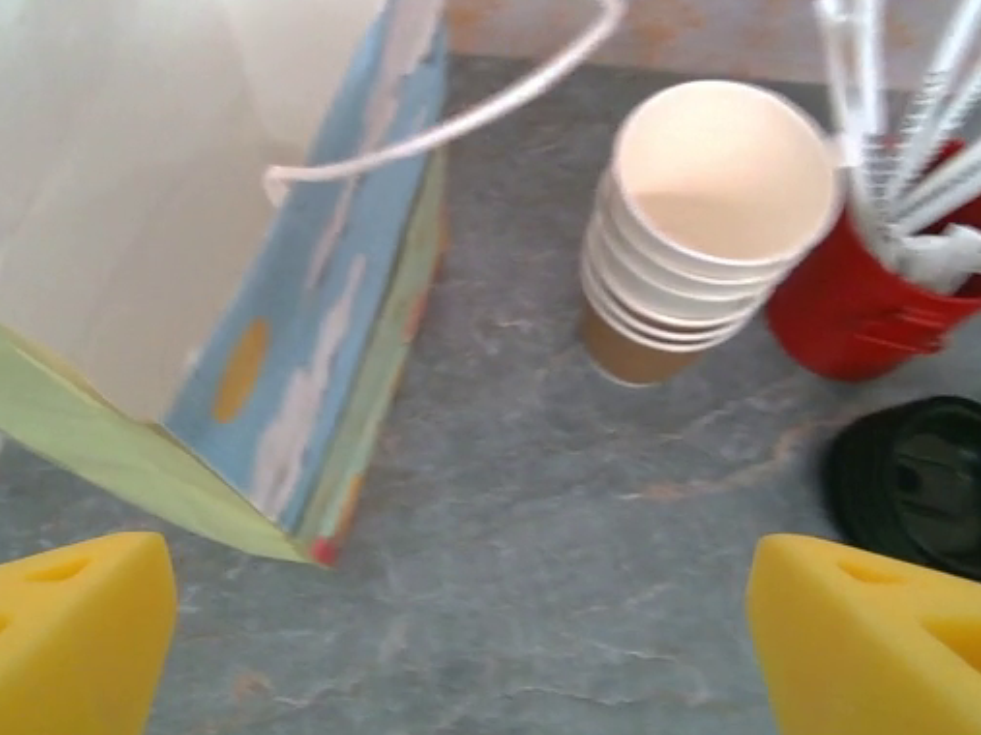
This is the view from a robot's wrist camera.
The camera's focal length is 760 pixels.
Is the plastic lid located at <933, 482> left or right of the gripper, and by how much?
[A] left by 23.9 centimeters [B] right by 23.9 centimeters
B
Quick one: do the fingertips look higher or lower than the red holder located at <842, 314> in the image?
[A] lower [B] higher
A
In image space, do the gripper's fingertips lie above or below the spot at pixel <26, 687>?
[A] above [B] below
A
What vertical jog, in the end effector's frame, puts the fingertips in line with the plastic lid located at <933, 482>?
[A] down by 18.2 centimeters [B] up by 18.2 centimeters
A
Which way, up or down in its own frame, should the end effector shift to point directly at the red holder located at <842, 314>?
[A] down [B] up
A
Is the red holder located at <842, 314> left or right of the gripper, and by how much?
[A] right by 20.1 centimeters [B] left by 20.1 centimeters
A
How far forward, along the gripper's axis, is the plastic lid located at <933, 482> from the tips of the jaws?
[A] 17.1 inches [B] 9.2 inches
B
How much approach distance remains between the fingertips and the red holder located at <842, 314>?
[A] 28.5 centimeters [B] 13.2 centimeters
A
